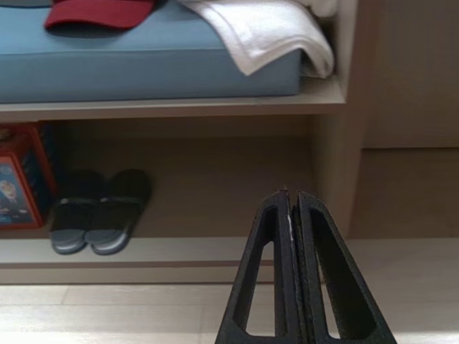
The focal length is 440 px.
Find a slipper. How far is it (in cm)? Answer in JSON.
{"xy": [120, 207], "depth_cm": 101.4}
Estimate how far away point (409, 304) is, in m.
0.924
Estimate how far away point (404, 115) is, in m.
1.274
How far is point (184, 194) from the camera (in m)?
1.099
